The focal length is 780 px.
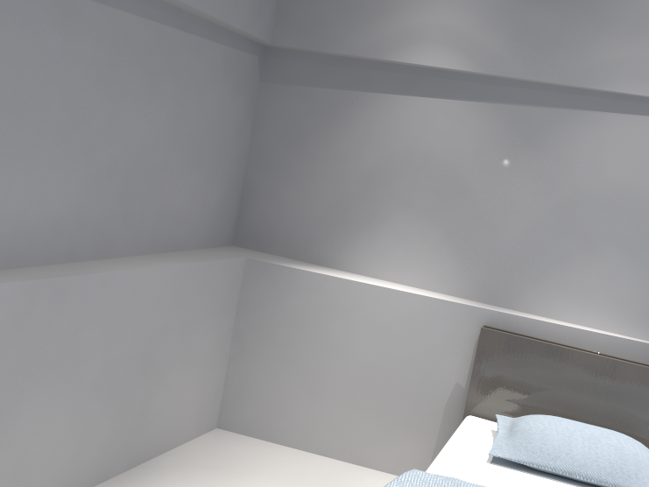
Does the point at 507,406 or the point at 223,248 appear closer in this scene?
the point at 507,406

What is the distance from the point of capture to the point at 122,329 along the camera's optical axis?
3.17 meters

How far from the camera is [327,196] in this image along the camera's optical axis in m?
4.08

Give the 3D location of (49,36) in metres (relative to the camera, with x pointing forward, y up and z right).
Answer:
(2.70, 0.72, -0.95)

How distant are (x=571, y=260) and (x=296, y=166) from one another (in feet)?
4.89

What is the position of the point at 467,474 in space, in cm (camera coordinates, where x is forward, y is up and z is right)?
(287, -85, 53)

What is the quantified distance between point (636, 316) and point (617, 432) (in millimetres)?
642

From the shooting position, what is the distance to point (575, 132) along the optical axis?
3.61 metres

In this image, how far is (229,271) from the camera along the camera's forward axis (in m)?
3.85

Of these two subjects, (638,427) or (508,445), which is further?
(638,427)

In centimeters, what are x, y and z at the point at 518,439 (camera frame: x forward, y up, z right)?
(307, -77, 77)

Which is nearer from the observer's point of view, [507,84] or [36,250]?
[36,250]

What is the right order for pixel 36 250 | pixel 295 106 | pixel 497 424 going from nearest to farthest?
pixel 36 250 → pixel 497 424 → pixel 295 106

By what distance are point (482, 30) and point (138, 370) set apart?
2.21 metres

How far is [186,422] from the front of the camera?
149 inches

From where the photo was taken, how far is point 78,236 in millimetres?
3077

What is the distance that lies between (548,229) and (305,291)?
4.02 feet

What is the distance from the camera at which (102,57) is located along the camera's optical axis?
2977 mm

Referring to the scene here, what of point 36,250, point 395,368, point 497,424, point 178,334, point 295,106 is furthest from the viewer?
point 295,106

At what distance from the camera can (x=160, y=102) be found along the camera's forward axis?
133 inches

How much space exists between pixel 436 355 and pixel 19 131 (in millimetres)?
2115

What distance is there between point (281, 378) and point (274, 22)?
1.83 meters

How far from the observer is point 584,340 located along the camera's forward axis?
11.7ft
